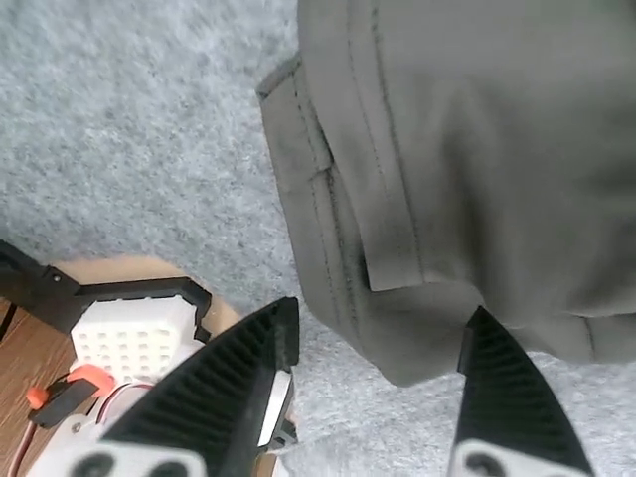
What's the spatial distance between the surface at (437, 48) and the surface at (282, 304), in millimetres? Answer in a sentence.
The distance separating the surface at (437, 48) and the surface at (282, 304) is roughly 79 mm.

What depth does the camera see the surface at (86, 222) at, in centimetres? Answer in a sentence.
From the lens, the surface at (86, 222) is about 18 cm away.

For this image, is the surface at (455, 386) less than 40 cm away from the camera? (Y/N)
Y

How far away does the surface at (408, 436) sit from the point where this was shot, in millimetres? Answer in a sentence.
In camera coordinates, the surface at (408, 436) has a depth of 224 mm.

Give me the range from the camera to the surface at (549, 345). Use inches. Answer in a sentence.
Looking through the camera, the surface at (549, 345) is about 6 in away.

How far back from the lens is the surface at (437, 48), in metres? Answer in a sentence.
From the lens, the surface at (437, 48) is about 0.11 m away.

